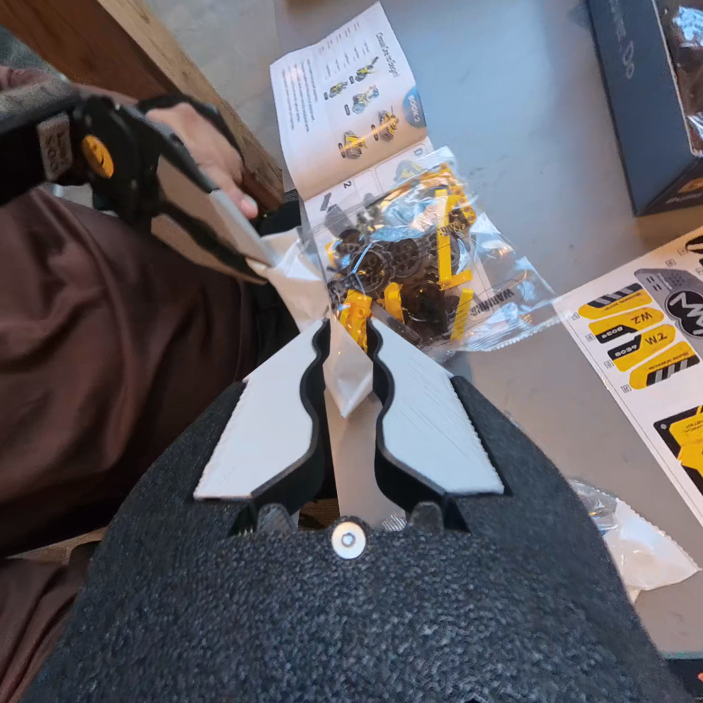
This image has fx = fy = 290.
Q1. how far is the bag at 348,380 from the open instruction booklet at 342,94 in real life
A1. 26.0 cm

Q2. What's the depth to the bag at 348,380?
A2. 21.4 cm

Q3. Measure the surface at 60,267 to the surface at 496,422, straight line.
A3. 38.0 cm

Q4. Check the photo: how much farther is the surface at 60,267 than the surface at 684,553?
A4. 10.9 cm

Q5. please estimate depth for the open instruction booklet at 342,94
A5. 26.8 cm

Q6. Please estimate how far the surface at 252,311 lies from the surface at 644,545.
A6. 41.2 cm

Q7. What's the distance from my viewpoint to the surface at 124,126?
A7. 19.7 cm

